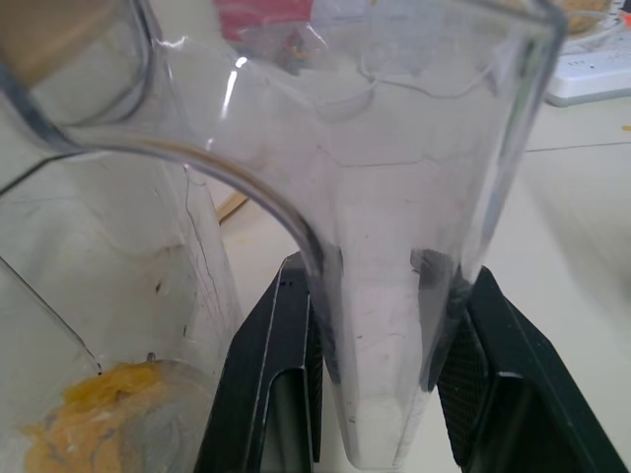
Prompt: How much extra distance from the camera does the spot at pixel (538, 213) have compared with the spot at pixel (501, 394) (cm)?
Response: About 18.4 cm

Prompt: Tell me if the spot at pixel (289, 262) is farther away than the spot at pixel (609, 92).
Response: No

Prompt: Give me the range from the camera to the spot at pixel (310, 345). [cm]
Response: About 6.4 cm

Prompt: What distance separates the spot at pixel (562, 274) from the camera (cm)?
Response: About 21.3 cm

Prompt: Need depth of the spot at pixel (590, 216) from the camera. [cm]
Response: About 24.3 cm

Prompt: How far do you reckon the spot at pixel (310, 345) is from the spot at pixel (609, 92) (cm)?
Response: About 42.7 cm

